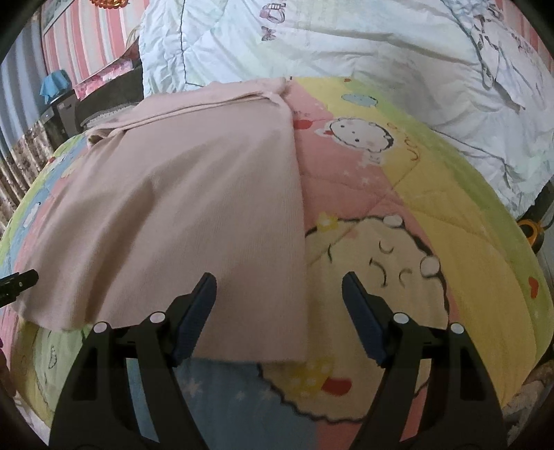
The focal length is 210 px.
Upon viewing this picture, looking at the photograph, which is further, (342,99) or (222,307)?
(342,99)

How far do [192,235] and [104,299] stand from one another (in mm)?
88

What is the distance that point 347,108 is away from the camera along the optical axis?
0.32m

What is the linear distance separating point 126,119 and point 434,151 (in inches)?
22.50

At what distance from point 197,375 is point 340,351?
84mm

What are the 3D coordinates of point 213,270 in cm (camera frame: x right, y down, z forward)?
(-4.1, 3.2, 13.0)

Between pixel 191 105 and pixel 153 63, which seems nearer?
pixel 191 105

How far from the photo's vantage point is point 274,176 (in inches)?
7.30

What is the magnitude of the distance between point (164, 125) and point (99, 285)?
0.972 feet

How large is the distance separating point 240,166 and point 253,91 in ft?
0.74

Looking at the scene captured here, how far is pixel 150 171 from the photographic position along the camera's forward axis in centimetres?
20.1

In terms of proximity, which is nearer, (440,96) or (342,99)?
(342,99)

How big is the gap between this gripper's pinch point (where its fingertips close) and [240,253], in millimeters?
31

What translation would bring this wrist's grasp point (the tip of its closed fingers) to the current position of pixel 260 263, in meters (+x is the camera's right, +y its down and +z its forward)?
(-0.012, -0.010, 0.005)

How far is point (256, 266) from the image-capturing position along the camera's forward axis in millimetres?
133

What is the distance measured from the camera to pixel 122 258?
133 mm

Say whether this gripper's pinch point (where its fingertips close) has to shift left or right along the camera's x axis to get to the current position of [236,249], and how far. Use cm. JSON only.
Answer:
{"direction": "left", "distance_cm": 2.8}

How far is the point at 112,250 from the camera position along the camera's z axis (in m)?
0.13

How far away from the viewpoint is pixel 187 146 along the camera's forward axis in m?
0.24

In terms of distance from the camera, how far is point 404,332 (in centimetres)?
6.0

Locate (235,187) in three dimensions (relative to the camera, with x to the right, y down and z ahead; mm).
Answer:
(-35, -29, 179)

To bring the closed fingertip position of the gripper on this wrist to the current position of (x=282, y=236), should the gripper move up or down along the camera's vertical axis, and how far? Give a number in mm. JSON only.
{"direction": "up", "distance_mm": 26}

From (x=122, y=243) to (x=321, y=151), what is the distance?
21.8cm

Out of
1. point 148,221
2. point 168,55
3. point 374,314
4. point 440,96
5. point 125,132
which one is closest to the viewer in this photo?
point 374,314

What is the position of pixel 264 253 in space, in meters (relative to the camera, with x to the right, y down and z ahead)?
(-0.008, 0.021, 0.139)

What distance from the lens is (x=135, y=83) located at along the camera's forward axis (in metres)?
0.67

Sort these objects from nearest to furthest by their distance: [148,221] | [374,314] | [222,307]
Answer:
[374,314], [222,307], [148,221]
